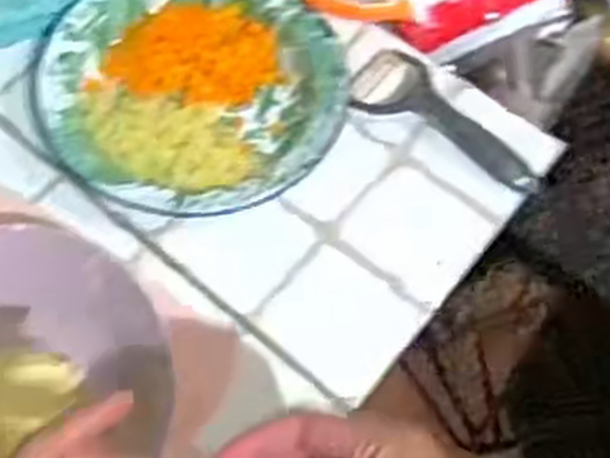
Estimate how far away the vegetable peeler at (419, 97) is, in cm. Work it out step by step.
Edge pixels: (351, 81), (540, 179)
True span ≈ 15.0 cm
Span in pixels = sqrt((540 - 351)^2 + (179 - 81)^2) = 213 px
Focal length ≈ 1030 px
Depth = focal length * true span / span in pixels = 1030 * 15.0 / 213 = 72.5 cm
